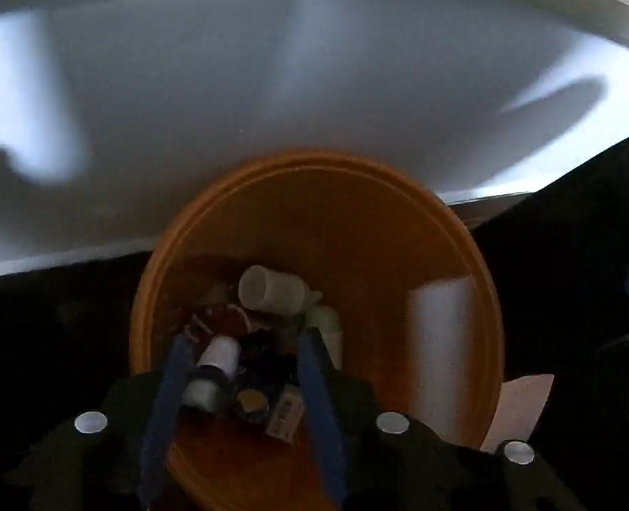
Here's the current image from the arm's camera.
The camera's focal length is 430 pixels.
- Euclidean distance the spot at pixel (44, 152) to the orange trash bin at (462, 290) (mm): 275
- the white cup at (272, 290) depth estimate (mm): 437
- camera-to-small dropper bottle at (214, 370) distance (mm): 403
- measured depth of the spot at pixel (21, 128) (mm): 146
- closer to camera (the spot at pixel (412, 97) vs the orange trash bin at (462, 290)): spot at pixel (412, 97)
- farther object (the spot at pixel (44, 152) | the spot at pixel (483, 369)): spot at pixel (483, 369)
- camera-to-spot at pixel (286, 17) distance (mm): 133
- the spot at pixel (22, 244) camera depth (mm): 288
